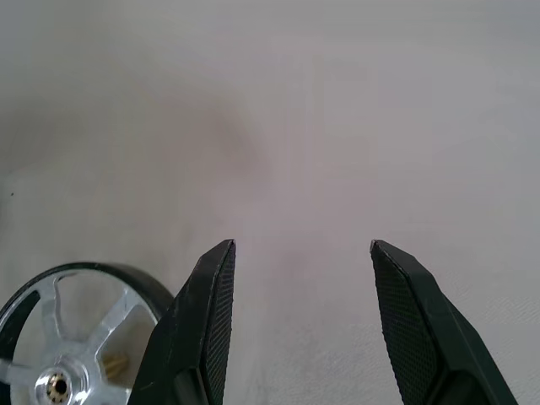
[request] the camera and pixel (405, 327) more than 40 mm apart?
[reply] Yep
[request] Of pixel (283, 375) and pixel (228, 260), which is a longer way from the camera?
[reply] Pixel (283, 375)
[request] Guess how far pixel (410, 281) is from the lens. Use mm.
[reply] 76 mm
